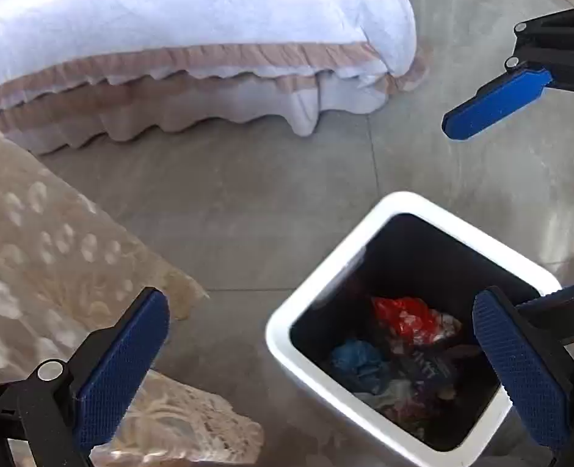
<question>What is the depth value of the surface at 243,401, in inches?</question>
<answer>22</answer>
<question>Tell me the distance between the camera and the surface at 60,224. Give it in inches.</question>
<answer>10</answer>
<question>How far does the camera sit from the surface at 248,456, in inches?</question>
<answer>10</answer>
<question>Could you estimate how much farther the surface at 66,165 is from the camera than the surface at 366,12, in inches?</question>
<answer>15</answer>
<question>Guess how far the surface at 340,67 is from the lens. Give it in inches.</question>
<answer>24</answer>
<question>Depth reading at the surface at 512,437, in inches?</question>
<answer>15</answer>
